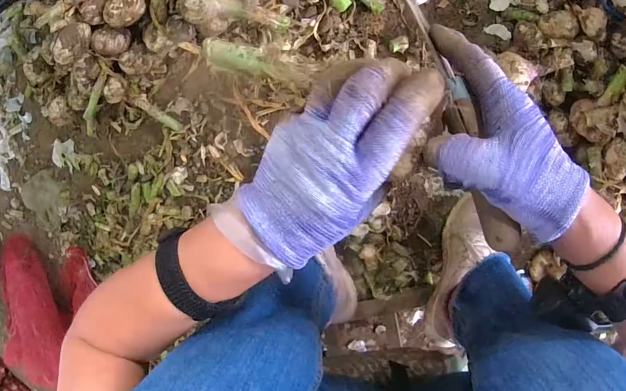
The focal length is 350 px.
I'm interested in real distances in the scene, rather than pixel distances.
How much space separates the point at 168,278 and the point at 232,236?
2.28 inches

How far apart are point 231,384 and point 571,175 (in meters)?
0.230

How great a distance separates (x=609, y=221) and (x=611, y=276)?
38mm

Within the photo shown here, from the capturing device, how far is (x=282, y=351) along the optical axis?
223mm

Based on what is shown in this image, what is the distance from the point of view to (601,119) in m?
0.322

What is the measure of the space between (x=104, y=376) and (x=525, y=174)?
0.300m

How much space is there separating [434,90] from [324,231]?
0.344 feet

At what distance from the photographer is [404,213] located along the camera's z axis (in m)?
0.519

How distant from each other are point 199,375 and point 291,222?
0.107 meters

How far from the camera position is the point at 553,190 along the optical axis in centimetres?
16.5

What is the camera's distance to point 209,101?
0.499 m

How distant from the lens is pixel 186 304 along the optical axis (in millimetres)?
228

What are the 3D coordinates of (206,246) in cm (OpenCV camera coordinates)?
(-7.3, 3.3, 23.1)

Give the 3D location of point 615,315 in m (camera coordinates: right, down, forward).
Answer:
(0.211, 0.080, 0.169)

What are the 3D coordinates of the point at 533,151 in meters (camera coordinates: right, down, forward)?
(0.122, -0.026, 0.169)

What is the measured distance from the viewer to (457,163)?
7.14 inches

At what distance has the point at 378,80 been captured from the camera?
17.9 centimetres

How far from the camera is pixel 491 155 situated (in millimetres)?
173
